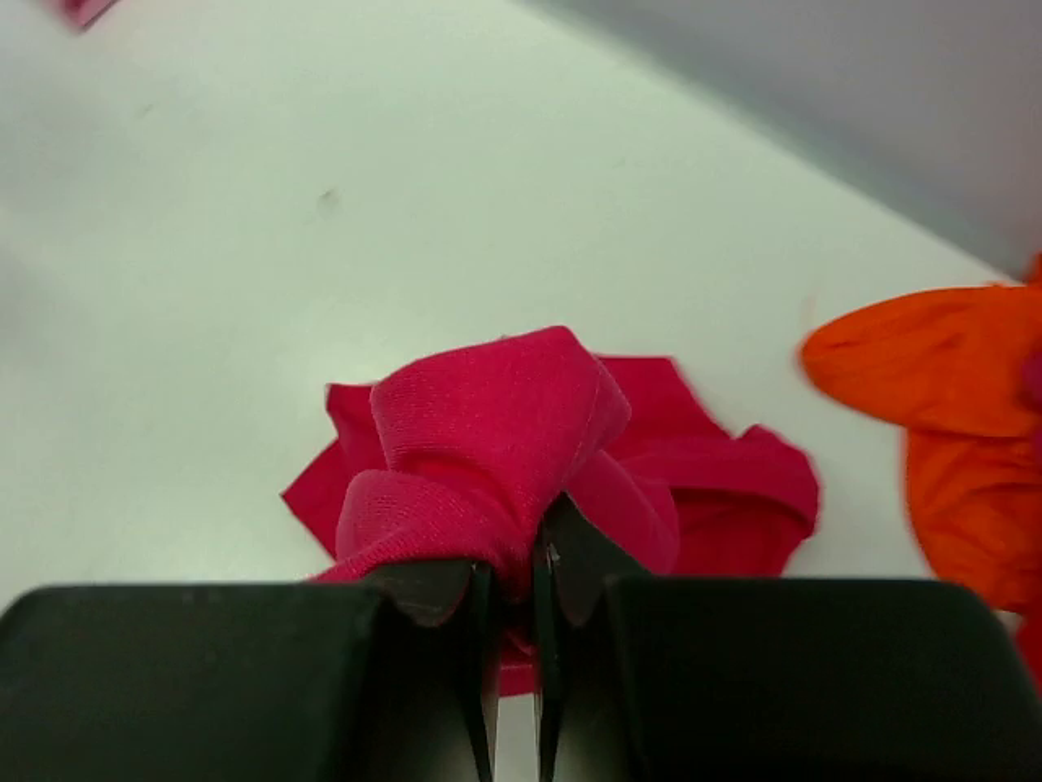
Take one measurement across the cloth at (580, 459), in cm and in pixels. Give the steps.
Physical size ≈ 35.7 cm
Edge pixels: (285, 491), (778, 438)
Apparent size = sqrt((778 - 285)^2 + (491 - 438)^2) = 496 px
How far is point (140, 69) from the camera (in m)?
0.570
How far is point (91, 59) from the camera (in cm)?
57.4
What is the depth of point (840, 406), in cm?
47.6
